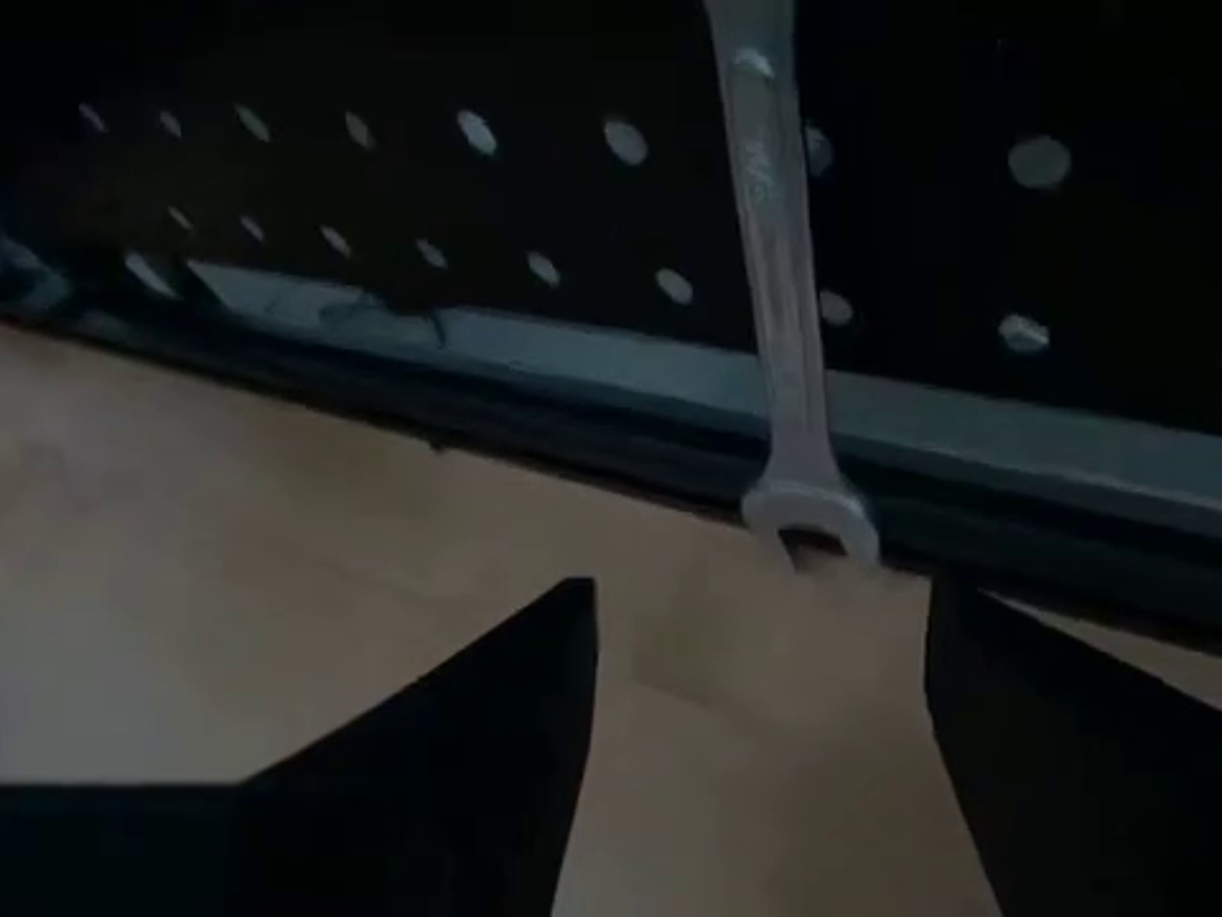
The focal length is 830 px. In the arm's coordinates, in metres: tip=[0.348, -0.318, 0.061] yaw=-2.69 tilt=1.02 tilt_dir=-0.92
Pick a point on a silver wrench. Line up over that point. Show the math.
Silver wrench: pixel (775, 284)
Spot straight below the gripper: (837, 747)
Gap right in the picture: about 0.008 m (measured in the arm's xy plane; from this camera angle, the point appears left of the landing spot)
Gap up in the picture: about 0.046 m
Picture right, in the arm's axes = (cos(yaw), sin(yaw)) = (cos(-2.69), sin(-2.69)) = (-0.900, -0.436)
Picture up, in the arm's axes = (-sin(yaw), cos(yaw)) = (0.436, -0.900)
Move = gap right * picture right + gap up * picture up = 0.008 * (-0.900, -0.436) + 0.046 * (0.436, -0.900) = (0.013, -0.045) m
Target = tip + move = (0.348, -0.318) + (0.013, -0.045) = (0.361, -0.363) m
Length of the move = sqrt(0.013^2 + (-0.045)^2) = 0.047 m
Lined up to begin with (within 0.02 m)? 0.047 >= 0.02, so no
